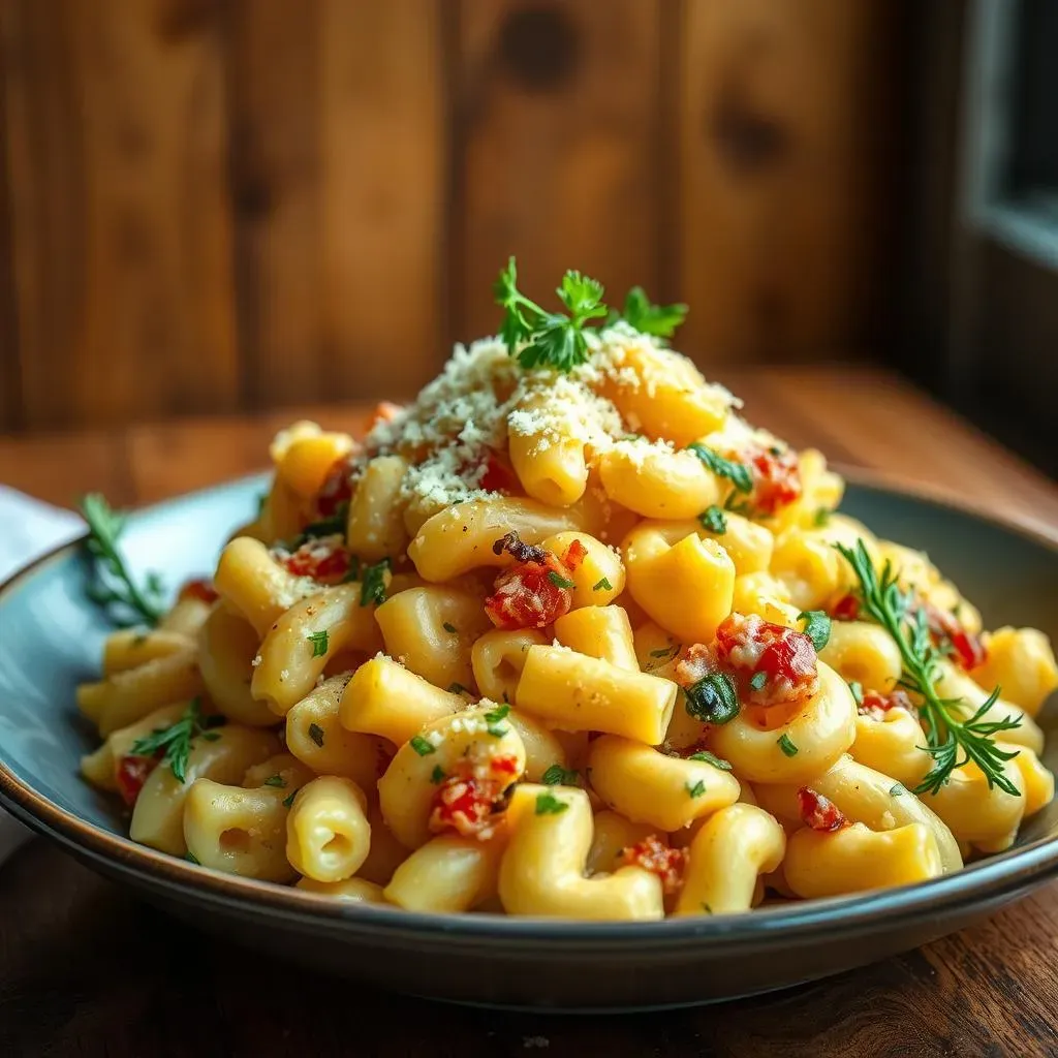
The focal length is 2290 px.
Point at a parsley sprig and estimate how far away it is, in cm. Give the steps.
Pixel: (924, 679)
Edges: (856, 543), (1013, 796)
Size in the image = sqrt((1013 - 856)^2 + (796 - 543)^2) = 298 px
Physical size ≈ 6.1 cm
Depth = focal length * physical size / size in the image = 2290 * 6.1 / 298 = 46.9 cm
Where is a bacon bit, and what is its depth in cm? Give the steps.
Pixel: (767, 659)
Edges: (717, 628), (816, 691)
Size in the image = sqrt((816 - 717)^2 + (691 - 628)^2) = 117 px
Physical size ≈ 2.3 cm
Depth = focal length * physical size / size in the image = 2290 * 2.3 / 117 = 45.0 cm
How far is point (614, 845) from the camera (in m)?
0.43
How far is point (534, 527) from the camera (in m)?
0.47
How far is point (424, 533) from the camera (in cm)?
45.9
